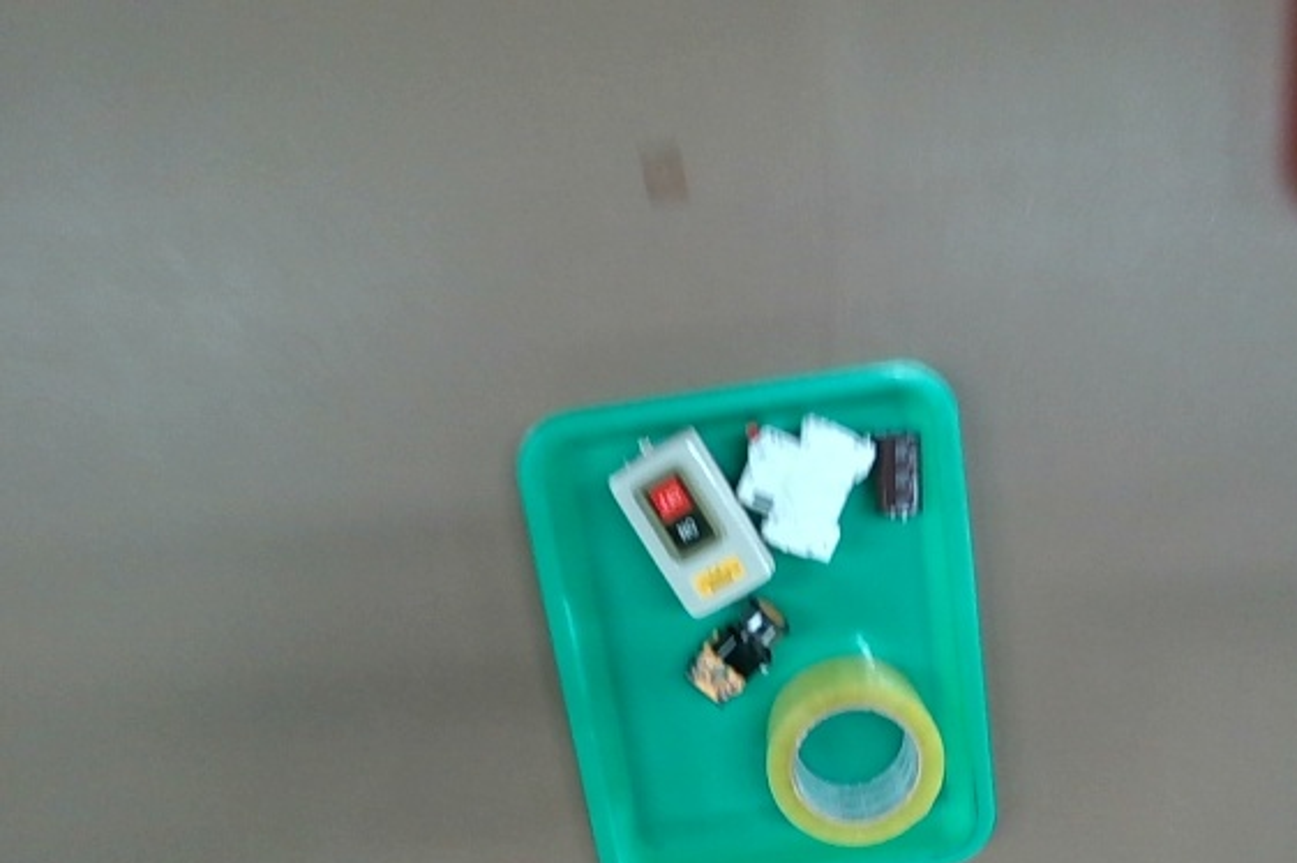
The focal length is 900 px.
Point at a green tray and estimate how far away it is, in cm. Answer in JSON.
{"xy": [688, 829], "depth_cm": 61.8}
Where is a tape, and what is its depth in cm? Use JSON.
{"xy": [843, 813], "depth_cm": 57.6}
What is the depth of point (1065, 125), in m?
0.510
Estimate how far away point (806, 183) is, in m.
0.516
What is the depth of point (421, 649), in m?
0.584
